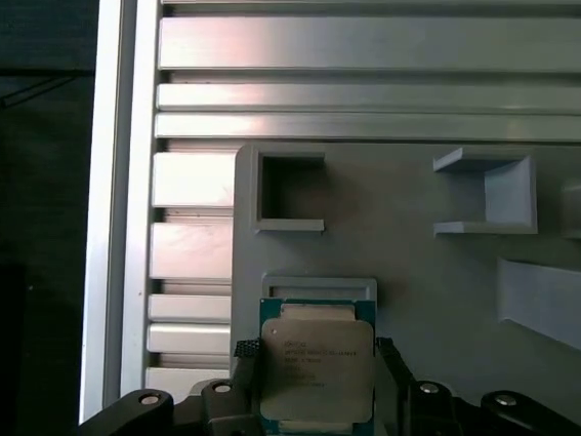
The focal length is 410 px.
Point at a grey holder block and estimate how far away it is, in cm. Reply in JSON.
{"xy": [506, 176], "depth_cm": 19.4}
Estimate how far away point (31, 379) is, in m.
1.05
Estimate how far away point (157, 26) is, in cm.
23.7
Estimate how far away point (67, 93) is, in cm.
111.1
